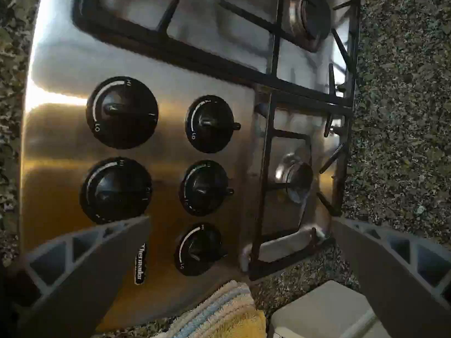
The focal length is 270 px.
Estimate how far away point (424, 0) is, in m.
0.467
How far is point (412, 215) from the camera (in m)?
0.477
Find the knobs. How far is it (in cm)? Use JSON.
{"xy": [123, 112], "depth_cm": 23.8}
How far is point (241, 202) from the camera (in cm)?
36.1
